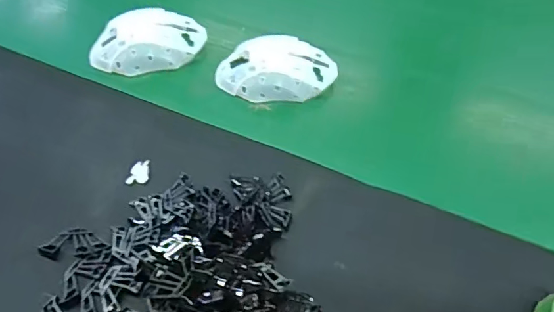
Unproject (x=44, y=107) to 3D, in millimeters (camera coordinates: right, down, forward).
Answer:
(-219, -46, 453)

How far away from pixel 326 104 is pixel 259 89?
70mm

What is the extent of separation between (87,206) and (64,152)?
2.49 inches

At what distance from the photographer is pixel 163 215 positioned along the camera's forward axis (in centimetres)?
37.9

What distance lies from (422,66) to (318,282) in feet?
2.119

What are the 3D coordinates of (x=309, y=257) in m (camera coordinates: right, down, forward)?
(0.025, 0.078, 0.372)

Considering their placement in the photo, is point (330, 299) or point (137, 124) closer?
point (330, 299)

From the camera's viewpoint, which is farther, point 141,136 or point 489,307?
point 141,136

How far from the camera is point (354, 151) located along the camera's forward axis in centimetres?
103.7

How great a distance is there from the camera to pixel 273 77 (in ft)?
1.507

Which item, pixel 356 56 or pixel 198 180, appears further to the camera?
pixel 356 56

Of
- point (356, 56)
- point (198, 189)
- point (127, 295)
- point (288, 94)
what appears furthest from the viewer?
point (356, 56)

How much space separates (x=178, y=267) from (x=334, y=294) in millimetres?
117

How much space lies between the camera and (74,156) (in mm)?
422

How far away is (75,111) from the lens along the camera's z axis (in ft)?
1.464

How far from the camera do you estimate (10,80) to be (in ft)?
1.555

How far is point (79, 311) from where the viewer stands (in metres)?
0.343

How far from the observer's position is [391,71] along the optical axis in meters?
0.949

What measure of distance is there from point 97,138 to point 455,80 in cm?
66.1

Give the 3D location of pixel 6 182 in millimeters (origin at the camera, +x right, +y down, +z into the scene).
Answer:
(-232, 23, 409)

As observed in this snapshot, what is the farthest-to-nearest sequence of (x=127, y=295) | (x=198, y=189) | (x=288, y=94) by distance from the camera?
(x=288, y=94), (x=198, y=189), (x=127, y=295)

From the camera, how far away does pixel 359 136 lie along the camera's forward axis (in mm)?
1029

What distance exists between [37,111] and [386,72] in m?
0.683
